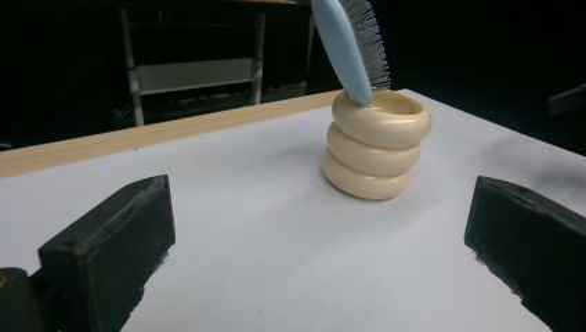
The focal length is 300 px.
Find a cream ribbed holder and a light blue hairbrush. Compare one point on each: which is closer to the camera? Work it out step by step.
Cream ribbed holder: pixel (377, 133), depth ~ 28.2 cm
Light blue hairbrush: pixel (347, 24), depth ~ 23.3 cm
Depths: 23.3 < 28.2
Closer: light blue hairbrush
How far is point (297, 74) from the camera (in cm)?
251.8
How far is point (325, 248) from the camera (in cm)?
26.3
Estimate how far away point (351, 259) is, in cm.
25.8
